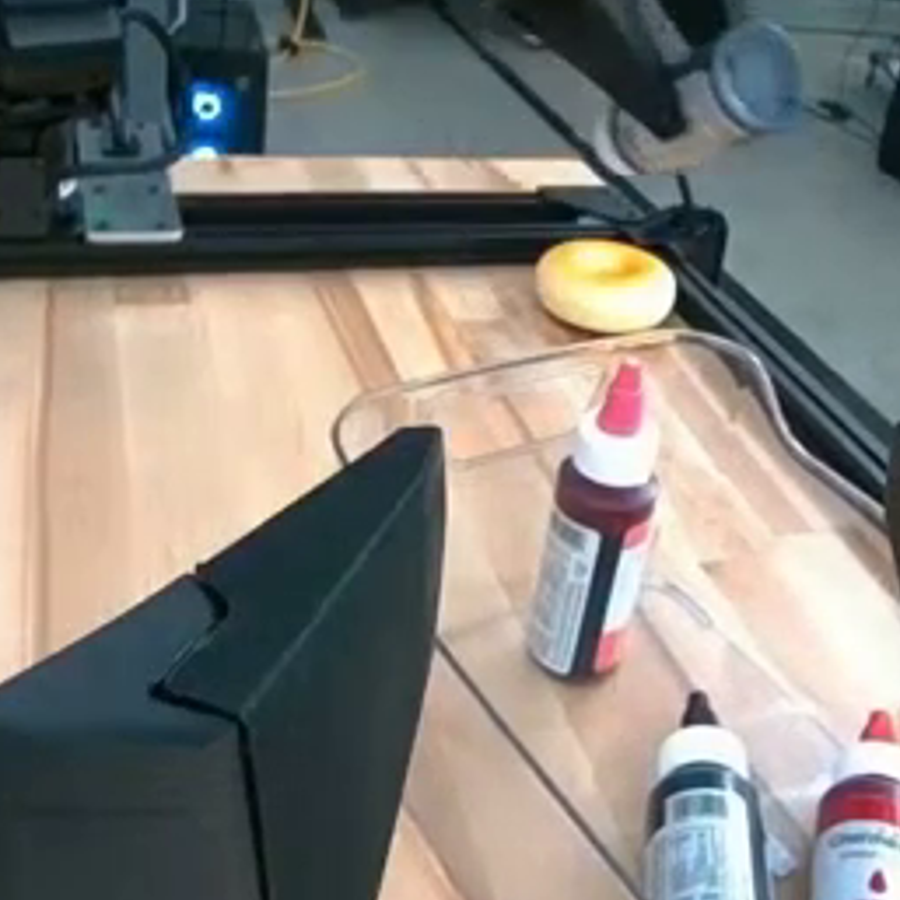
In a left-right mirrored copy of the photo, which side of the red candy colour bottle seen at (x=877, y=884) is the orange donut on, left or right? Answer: right
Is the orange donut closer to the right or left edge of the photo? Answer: right
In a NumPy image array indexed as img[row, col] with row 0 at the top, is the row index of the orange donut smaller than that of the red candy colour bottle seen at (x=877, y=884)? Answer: yes
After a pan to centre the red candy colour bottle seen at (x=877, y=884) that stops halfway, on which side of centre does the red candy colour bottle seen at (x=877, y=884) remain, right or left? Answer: right
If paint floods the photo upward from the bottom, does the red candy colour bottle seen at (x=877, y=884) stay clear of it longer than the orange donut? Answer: no
